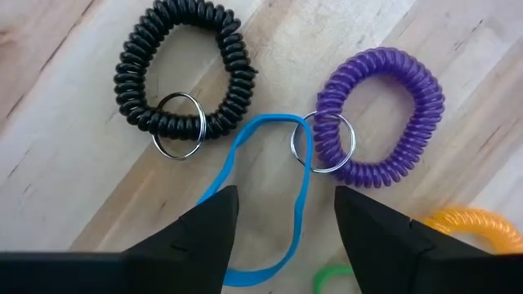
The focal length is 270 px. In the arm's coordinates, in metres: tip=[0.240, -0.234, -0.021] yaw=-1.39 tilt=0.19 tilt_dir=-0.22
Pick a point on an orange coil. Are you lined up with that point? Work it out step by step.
Orange coil: pixel (469, 224)
Where the gripper would land: (288, 195)
Offset right in the picture ≈ 0.075 m
Offset up in the picture ≈ -0.013 m
Picture right, in the arm's axes = (cos(yaw), sin(yaw)) = (cos(-1.39), sin(-1.39)) = (0.180, -0.984)
Picture up, in the arm's axes = (-sin(yaw), cos(yaw)) = (0.984, 0.180)
Move = offset right × picture right + offset up × picture up = 0.075 × (0.180, -0.984) + (-0.013) × (0.984, 0.180) = (0.001, -0.076) m
Target = tip + move = (0.240, -0.234) + (0.001, -0.076) = (0.241, -0.310) m
Length of the move = √(0.001² + (-0.076)²) = 0.076 m
Lined up (within 0.02 m)? 0.076 ≥ 0.02, so no
